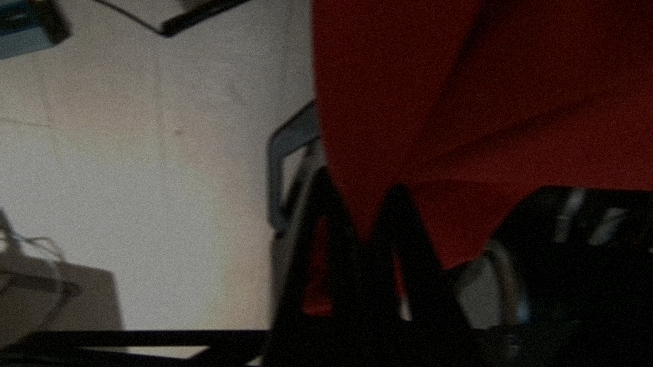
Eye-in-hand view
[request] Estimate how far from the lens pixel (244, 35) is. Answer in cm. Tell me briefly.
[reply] Relative to the camera, pixel (244, 35) sits at a depth of 71.1 cm.
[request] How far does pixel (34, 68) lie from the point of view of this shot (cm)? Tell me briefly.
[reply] From the viewpoint of this photo, pixel (34, 68) is 77.8 cm away.
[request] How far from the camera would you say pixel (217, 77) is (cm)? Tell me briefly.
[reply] Seen from the camera, pixel (217, 77) lies at a depth of 75.8 cm.
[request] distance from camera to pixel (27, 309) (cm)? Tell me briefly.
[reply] Pixel (27, 309) has a depth from the camera of 116.4 cm.
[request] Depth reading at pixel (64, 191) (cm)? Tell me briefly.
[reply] The range from the camera to pixel (64, 191) is 94.1 cm.
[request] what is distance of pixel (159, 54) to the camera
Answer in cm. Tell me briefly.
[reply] Seen from the camera, pixel (159, 54) lies at a depth of 74.2 cm.
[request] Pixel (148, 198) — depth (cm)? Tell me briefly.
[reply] The range from the camera to pixel (148, 198) is 93.1 cm.
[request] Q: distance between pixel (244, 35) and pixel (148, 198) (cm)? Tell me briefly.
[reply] Pixel (148, 198) lies at a distance from pixel (244, 35) of about 41.5 cm.
